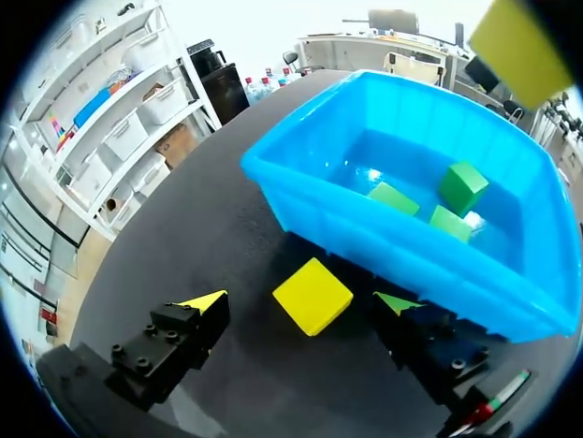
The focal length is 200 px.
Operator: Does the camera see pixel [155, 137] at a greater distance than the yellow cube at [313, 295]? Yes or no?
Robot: yes
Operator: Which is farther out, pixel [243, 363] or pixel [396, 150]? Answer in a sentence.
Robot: That would be pixel [396, 150].
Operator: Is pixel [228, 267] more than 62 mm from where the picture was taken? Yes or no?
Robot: yes
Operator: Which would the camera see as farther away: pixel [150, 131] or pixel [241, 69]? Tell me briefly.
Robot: Farther: pixel [241, 69]
